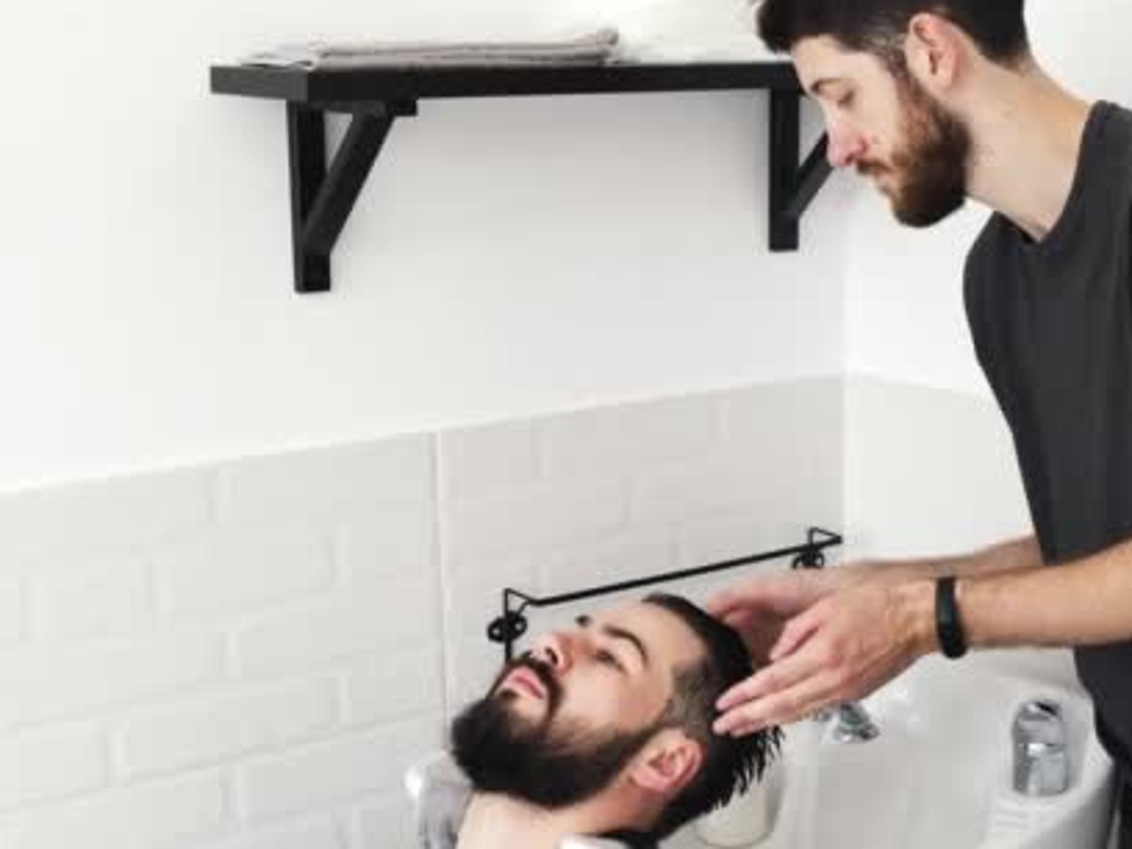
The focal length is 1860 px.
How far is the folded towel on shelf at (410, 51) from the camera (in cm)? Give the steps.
Edge pixels: (235, 63), (620, 44)
Real span ≈ 38.4 cm
Span in pixels = √((620 − 235)² + (63 − 44)²) = 385 px
Distance from the camera = focal length × real span ÷ span in pixels = 1860 × 38.4 ÷ 385 = 185.5 cm
